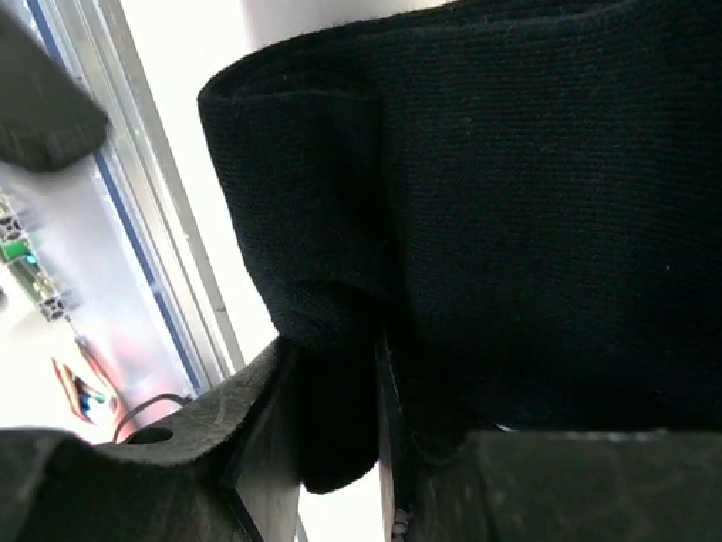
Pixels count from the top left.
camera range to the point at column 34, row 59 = 71 mm
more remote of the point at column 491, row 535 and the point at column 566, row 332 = the point at column 566, row 332
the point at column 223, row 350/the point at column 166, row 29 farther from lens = the point at column 223, row 350
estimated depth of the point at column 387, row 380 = 107 mm
